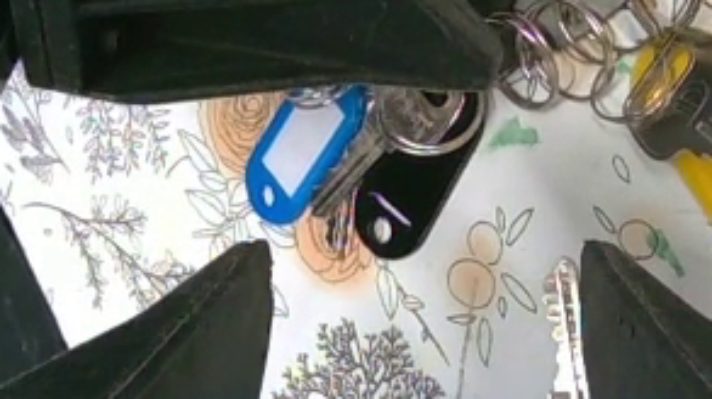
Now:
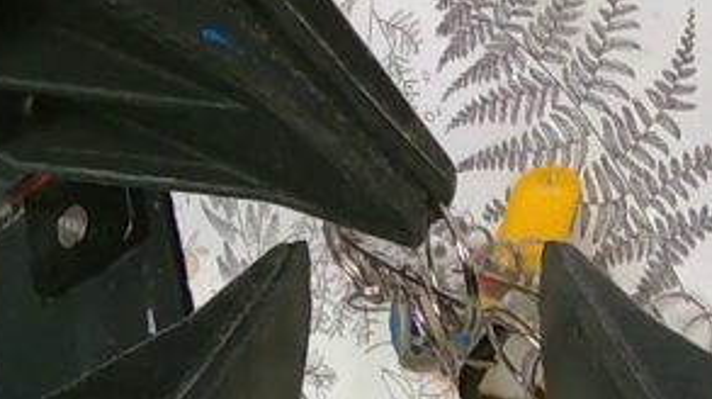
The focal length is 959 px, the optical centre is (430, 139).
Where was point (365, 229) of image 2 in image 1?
moved
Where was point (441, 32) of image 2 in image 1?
out of view
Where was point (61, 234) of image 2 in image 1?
out of view
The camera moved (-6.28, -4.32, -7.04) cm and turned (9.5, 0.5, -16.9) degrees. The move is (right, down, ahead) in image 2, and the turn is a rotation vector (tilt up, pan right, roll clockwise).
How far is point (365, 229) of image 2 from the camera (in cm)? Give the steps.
Match in image 1: it moved, so can't triangulate
Depth by eye ≈ 16.5 cm
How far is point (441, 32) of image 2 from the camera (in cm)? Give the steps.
Match in image 1: out of view, so can't triangulate
Depth by eye ≈ 36.9 cm
